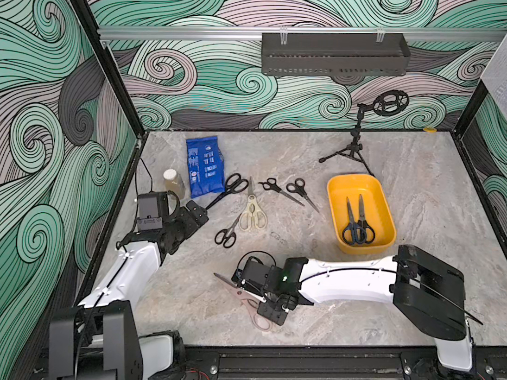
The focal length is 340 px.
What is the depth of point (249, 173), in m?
1.118
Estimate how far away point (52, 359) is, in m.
0.406
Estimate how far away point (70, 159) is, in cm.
88.6
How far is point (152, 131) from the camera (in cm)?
125.3
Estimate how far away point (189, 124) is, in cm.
126.8
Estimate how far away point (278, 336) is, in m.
0.799
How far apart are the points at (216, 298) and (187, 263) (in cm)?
12.9
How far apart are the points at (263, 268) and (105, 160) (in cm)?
68.2
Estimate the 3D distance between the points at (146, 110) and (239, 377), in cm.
89.8
